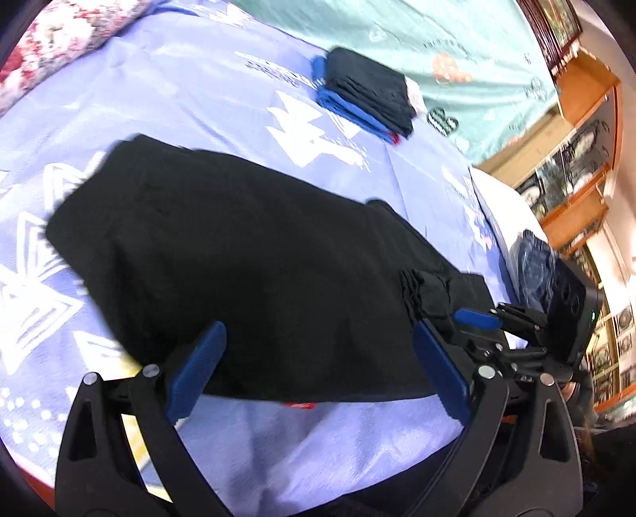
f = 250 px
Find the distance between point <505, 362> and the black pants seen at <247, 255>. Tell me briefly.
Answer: About 23.0 centimeters apart.
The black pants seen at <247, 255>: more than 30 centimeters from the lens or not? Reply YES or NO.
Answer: NO.
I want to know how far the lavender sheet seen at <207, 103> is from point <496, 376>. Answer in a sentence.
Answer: That's roughly 35.8 centimeters.
